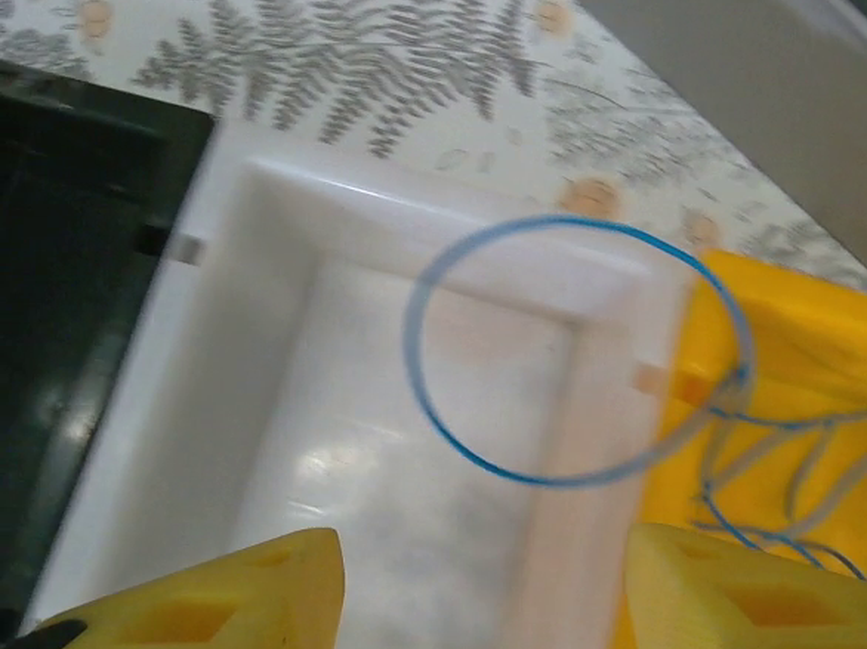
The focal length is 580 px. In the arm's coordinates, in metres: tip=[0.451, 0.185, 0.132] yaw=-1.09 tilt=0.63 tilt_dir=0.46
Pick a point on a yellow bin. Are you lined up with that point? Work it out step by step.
Yellow bin: pixel (829, 351)
Where the gripper would land if lowered vertically: (476, 495)
Error right in the image ≈ 0.093 m
Error up in the image ≈ 0.040 m
Image right, in the arm's axes = (cos(yaw), sin(yaw)) = (cos(-1.09), sin(-1.09)) = (0.462, -0.887)
Image up, in the arm's axes = (-sin(yaw), cos(yaw)) = (0.887, 0.462)
Move = error right · image right + error up · image up = 0.093 · (0.462, -0.887) + 0.040 · (0.887, 0.462) = (0.078, -0.064) m
New position = tip + move = (0.451, 0.185) + (0.078, -0.064) = (0.529, 0.121) m
Distance to move = √(0.078² + (-0.064)²) = 0.101 m
Lined up (within 0.02 m)? 0.101 ≥ 0.02, so no
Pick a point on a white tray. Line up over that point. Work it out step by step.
White tray: pixel (224, 336)
Where the gripper would land if lowered vertically: (476, 495)
Error right in the image ≈ -0.068 m
Error up in the image ≈ 0.047 m
Image right, in the arm's axes = (cos(yaw), sin(yaw)) = (cos(-1.09), sin(-1.09)) = (0.462, -0.887)
Image up, in the arm's axes = (-sin(yaw), cos(yaw)) = (0.887, 0.462)
Move = error right · image right + error up · image up = -0.068 · (0.462, -0.887) + 0.047 · (0.887, 0.462) = (0.010, 0.082) m
New position = tip + move = (0.451, 0.185) + (0.010, 0.082) = (0.461, 0.267) m
Distance to move = √(0.010² + 0.082²) = 0.083 m
Lined up before the move (within 0.02 m)? 0.083 ≥ 0.02, so no
